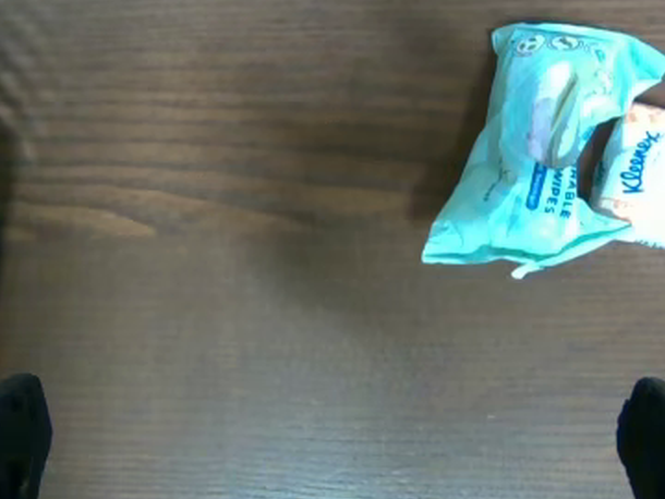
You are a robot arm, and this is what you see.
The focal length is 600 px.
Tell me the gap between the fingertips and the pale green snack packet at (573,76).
Close to 7.6 in.

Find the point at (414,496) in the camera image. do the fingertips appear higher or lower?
In the camera image, the fingertips appear higher than the point at (414,496).

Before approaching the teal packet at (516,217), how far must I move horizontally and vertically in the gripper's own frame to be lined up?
Move the gripper 2.8 in to the right and 1.3 in down.

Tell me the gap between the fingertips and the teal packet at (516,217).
Close to 6.0 in.

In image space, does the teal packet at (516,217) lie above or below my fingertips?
The teal packet at (516,217) appears above the fingertips in the image.

